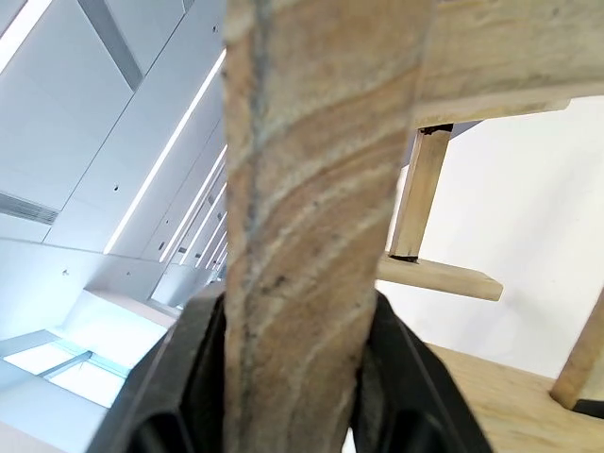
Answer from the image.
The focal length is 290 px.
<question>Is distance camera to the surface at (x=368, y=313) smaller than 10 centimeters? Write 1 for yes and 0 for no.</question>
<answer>1</answer>
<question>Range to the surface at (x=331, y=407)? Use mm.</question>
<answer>Roughly 64 millimeters.</answer>
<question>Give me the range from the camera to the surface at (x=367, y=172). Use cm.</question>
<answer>Roughly 6.1 centimeters.</answer>
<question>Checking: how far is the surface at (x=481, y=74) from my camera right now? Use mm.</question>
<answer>Roughly 70 millimeters.</answer>
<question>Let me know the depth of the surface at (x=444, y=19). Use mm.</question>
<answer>Roughly 66 millimeters.</answer>
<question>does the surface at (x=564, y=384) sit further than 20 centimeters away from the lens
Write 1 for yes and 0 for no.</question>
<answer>0</answer>
